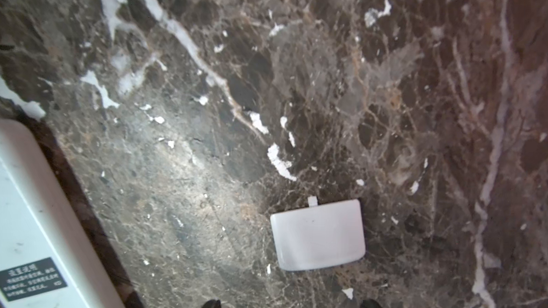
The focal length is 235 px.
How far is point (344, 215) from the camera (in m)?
0.125
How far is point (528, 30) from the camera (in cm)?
10.4
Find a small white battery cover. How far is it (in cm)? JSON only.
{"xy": [319, 234], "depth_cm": 12.7}
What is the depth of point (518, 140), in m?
0.117
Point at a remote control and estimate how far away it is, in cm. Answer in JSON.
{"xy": [29, 234], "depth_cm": 11.6}
